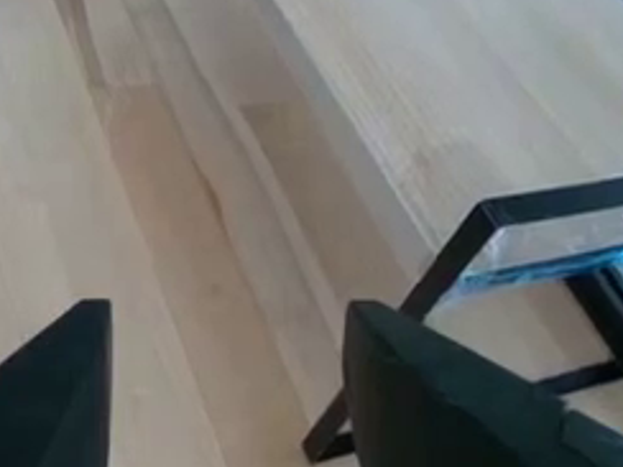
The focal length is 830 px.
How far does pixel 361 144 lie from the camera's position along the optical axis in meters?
0.322

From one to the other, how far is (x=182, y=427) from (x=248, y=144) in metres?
0.196

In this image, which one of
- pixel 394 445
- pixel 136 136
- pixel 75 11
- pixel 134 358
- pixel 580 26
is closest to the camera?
pixel 394 445

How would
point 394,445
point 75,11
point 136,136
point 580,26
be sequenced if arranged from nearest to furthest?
point 394,445
point 580,26
point 136,136
point 75,11

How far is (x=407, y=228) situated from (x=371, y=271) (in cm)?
17.7

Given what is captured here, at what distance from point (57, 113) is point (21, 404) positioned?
0.431 meters

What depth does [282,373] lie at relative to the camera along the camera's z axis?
42.1cm

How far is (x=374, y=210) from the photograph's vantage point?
0.324 meters

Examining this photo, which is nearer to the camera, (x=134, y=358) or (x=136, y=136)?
(x=134, y=358)

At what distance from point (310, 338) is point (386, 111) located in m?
0.149

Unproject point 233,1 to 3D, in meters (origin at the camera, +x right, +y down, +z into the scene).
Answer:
(-0.059, -0.171, 0.598)

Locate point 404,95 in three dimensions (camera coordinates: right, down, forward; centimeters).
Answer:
(3.6, -5.6, 34.7)

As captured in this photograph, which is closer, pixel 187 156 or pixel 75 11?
pixel 187 156

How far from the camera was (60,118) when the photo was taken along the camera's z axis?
0.473 m

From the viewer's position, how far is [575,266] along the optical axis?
1.065ft

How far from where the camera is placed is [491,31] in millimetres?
397

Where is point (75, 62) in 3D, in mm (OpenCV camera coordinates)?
(-151, -110, 506)

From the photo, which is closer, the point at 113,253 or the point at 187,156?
the point at 113,253

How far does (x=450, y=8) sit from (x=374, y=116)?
3.83 inches

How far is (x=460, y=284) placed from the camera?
0.292m

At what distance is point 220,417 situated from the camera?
1.291ft

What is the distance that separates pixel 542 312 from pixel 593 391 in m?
0.051

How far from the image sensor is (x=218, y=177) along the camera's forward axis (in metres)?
0.487
